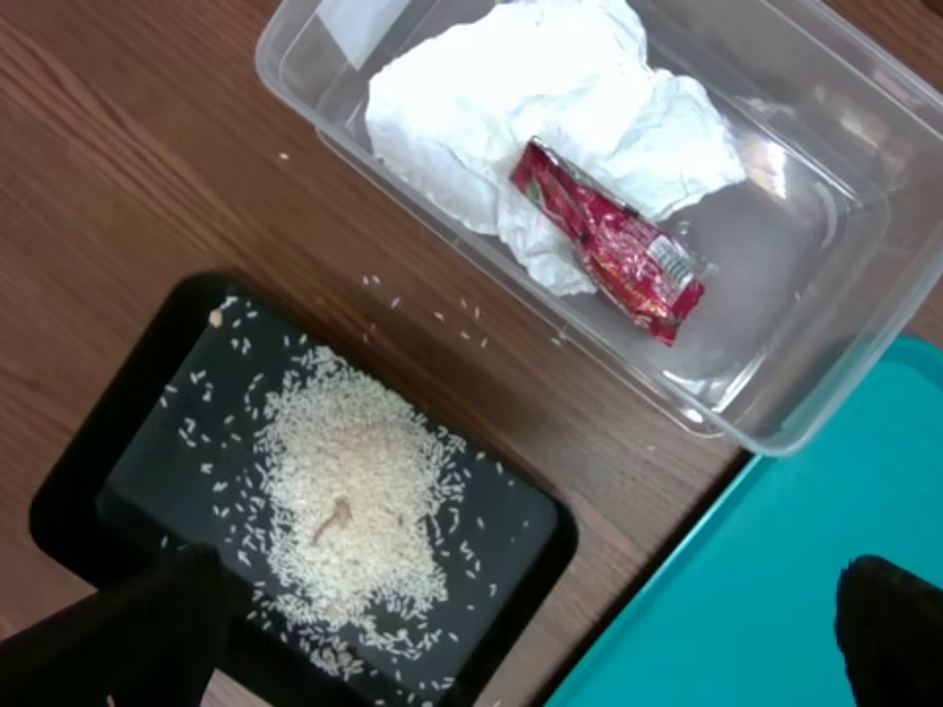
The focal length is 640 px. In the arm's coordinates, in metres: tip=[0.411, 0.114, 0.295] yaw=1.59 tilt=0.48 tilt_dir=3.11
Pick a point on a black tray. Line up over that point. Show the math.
Black tray: pixel (126, 499)
Spot straight below the gripper: (522, 421)
Offset right in the image: about -0.245 m
Offset up in the image: about -0.052 m
Image right, in the arm's axes = (cos(yaw), sin(yaw)) = (cos(1.59), sin(1.59)) = (-0.019, 1.000)
Image up, in the arm's axes = (-sin(yaw), cos(yaw)) = (-1.000, -0.019)
Move = offset right * image right + offset up * image up = -0.245 * (-0.019, 1.000) + (-0.052) * (-1.000, -0.019) = (0.057, -0.244) m
New position = tip + move = (0.411, 0.114) + (0.057, -0.244) = (0.468, -0.130) m
Length of the move = sqrt(0.057^2 + (-0.244)^2) = 0.251 m
Lined up already (within 0.02 m)? 0.251 >= 0.02, so no
